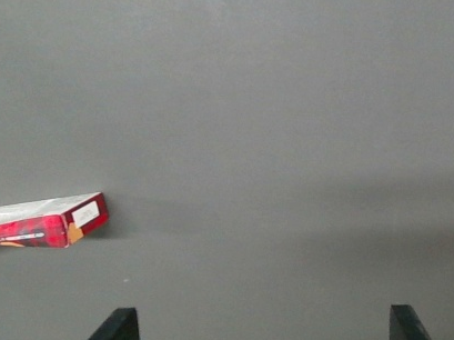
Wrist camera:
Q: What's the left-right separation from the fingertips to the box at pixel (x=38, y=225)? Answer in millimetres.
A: left 279 mm
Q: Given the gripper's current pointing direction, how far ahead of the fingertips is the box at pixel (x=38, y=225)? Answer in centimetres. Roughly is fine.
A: about 33 cm
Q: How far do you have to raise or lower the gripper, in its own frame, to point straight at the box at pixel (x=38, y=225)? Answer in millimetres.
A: down 62 mm
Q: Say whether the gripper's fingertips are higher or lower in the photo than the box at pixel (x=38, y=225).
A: lower
